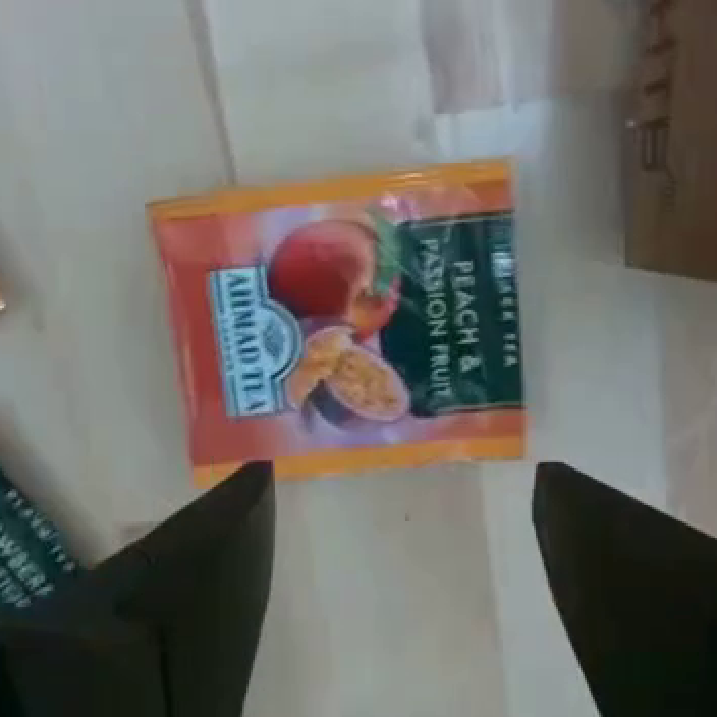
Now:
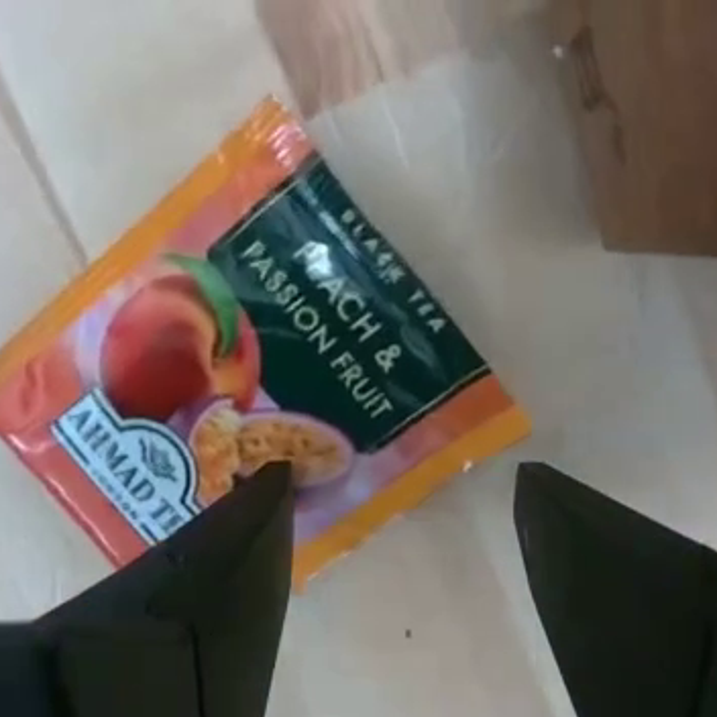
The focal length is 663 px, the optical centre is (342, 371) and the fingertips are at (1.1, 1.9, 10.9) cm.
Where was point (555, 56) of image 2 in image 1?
[626, 125]
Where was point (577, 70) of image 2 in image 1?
[644, 141]
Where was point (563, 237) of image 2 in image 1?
[595, 250]
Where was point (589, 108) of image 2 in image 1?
[647, 169]
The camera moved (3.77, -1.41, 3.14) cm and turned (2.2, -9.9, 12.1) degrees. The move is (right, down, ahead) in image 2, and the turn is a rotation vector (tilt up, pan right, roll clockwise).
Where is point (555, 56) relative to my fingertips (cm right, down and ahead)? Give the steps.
Match in image 1: (626, 125)
Lens distortion: small
Corrected for the turn = (626, 125) rotated by (-2.2, 9.9, -12.1) degrees = (705, 63)
Parallax in x = 705 - 555 = 150 px
Pixels from centre = 705 - 342 = 363 px
Depth = (focal length * move right - pixels from centre * move ahead) / parallax = (663 * 3.77 - 363 * 3.14) / 150 = (2499.51 - 1139.82) / 150 = 1359.69 / 150 = 9.1 cm
Right of the camera = (x - centre x) * depth / focal length = (555 - 342) * 9.1 / 663 = 2.9 cm
Down from the camera = (y - centre y) * depth / focal length = (56 - 371) * 9.1 / 663 = -4.3 cm
From the fingertips = (right, down, depth) - fingertips = (2.9, -4.3, 9.1) - (1.1, 1.9, 10.9) = (1.8, -6.2, -1.8) cm
If I closed now, would that point be between the fingertips? no
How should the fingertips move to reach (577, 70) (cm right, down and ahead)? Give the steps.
Match in image 1: (644, 141)
Lens distortion: small
Corrected for the turn = (644, 141) rotated by (-2.2, 9.9, -12.1) degrees = (729, 74)
Parallax in x = 729 - 577 = 152 px
Pixels from centre = 729 - 342 = 387 px
Depth = (focal length * move right - pixels from centre * move ahead) / parallax = (663 * 3.77 - 387 * 3.14) / 152 = (2499.51 - 1215.18) / 152 = 1284.33 / 152 = 8.4 cm
Right of the camera = (x - centre x) * depth / focal length = (577 - 342) * 8.4 / 663 = 3.0 cm
Down from the camera = (y - centre y) * depth / focal length = (70 - 371) * 8.4 / 663 = -3.8 cm
From the fingertips = (right, down, depth) - fingertips = (3.0, -3.8, 8.4) - (1.1, 1.9, 10.9) = (1.9, -5.7, -2.5) cm
If I closed now, would that point be between the fingertips? no
